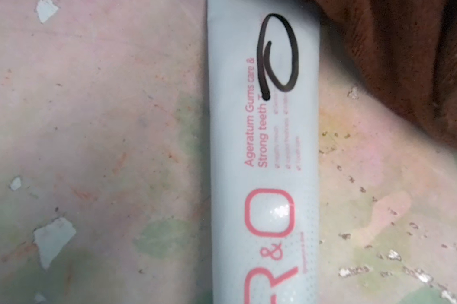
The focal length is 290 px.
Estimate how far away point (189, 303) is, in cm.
9.8
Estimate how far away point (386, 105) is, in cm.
12.0
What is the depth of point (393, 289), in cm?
10.4
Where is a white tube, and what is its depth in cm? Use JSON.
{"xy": [262, 26], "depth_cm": 11.4}
